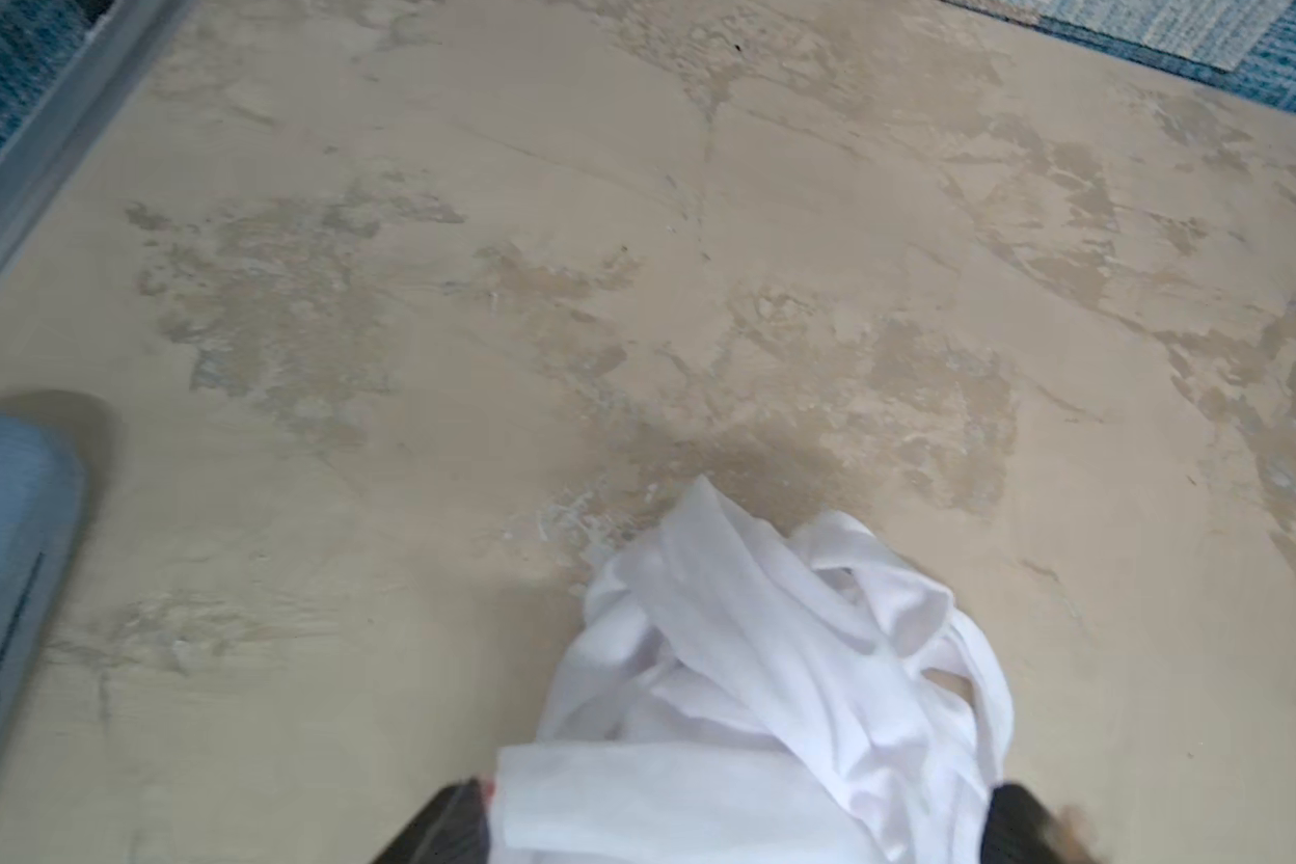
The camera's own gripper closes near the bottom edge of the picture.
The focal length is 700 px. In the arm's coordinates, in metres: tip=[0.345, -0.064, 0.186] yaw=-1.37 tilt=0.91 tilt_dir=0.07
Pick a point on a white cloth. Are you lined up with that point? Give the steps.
White cloth: at (739, 813)
Spot straight below the gripper: (662, 804)
Error right in the image ≈ 0.020 m
Error up in the image ≈ -0.003 m
Image right, in the arm's axes = (cos(yaw), sin(yaw)) = (cos(-1.37), sin(-1.37)) = (0.199, -0.980)
Image up, in the arm's axes = (-sin(yaw), cos(yaw)) = (0.980, 0.199)
Move = error right × image right + error up × image up = 0.020 × (0.199, -0.980) + (-0.003) × (0.980, 0.199) = (0.001, -0.020) m
New position = tip + move = (0.345, -0.064) + (0.001, -0.020) = (0.346, -0.084) m
Length of the move = √(0.001² + (-0.020)²) = 0.02002 m
Lined up (within 0.02 m)? 0.02002 ≥ 0.02, so no
